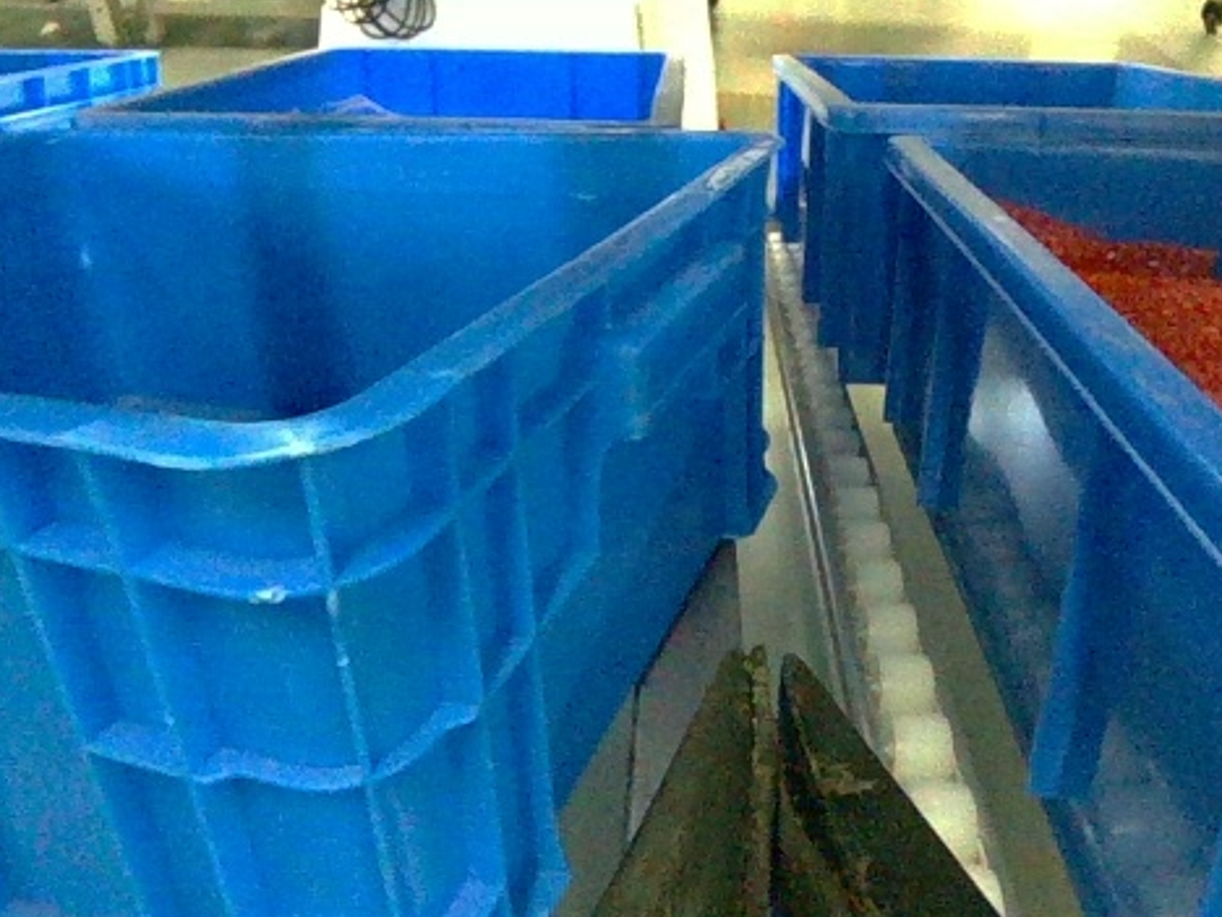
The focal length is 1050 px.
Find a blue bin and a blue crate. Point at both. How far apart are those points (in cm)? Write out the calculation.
Blue bin: at (332, 71), depth ≈ 95.9 cm
Blue crate: at (257, 529), depth ≈ 18.2 cm
Offset across the image ≈ 41.2 cm
Depth offset = 95.9 - 18.2 = 77.7 cm
Total distance = √(offset across the image² + depth offset²) = √(41.2² + 77.7²) = 87.9 cm
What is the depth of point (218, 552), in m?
0.187
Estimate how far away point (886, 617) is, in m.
0.439
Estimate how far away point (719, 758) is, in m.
0.081
